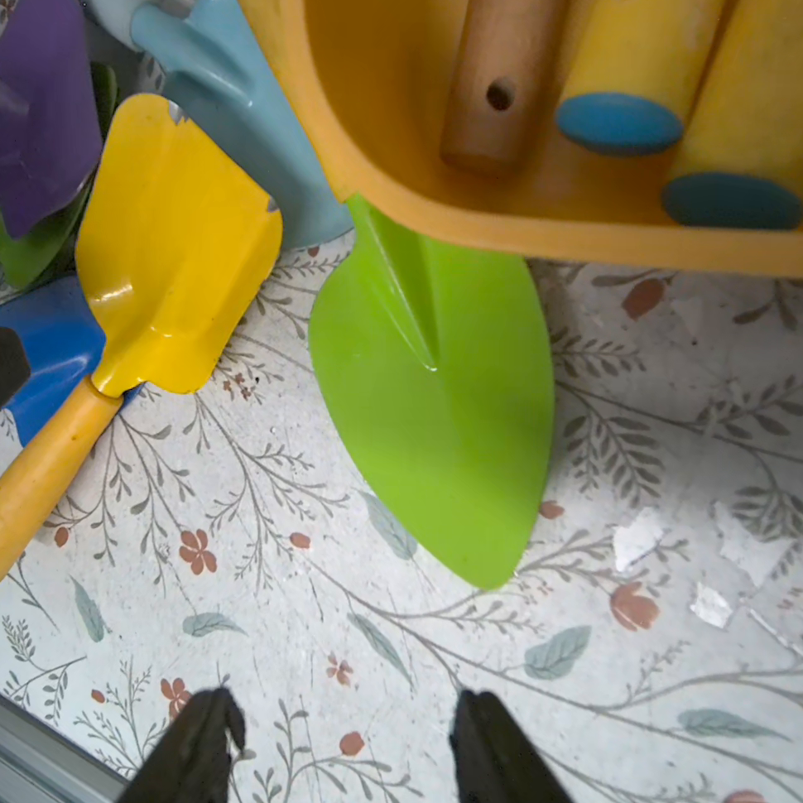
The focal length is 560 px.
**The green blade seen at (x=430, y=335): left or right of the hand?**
right

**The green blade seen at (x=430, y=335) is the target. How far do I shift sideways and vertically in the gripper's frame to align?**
right: 24 millimeters and up: 28 millimeters

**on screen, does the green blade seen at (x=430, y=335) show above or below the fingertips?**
above

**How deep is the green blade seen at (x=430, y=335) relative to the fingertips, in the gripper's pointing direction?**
101 millimeters

